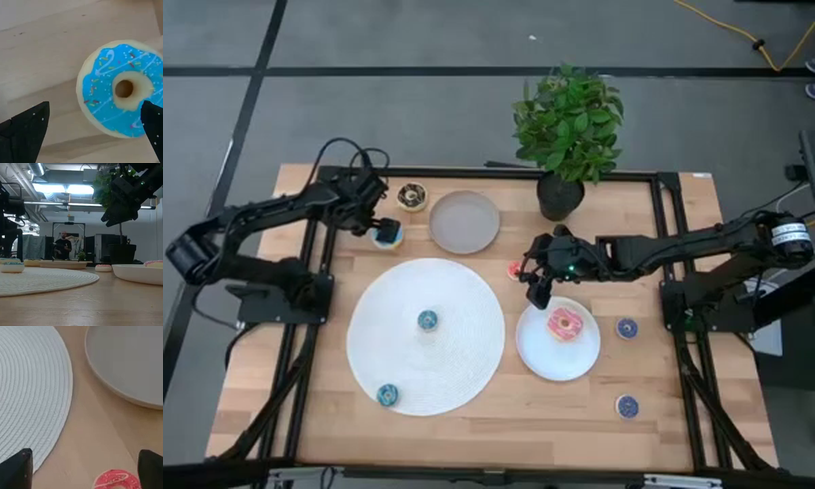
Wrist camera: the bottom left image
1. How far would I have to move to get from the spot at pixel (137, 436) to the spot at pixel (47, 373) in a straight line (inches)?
Approx. 5.3 in
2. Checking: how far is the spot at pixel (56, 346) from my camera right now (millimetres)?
Approx. 332 mm
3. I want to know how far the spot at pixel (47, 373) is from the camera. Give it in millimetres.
Approx. 308 mm
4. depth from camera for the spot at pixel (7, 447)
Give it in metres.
Approx. 0.253 m
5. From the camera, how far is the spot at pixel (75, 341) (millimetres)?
Approx. 340 mm
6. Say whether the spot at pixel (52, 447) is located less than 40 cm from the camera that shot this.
Yes
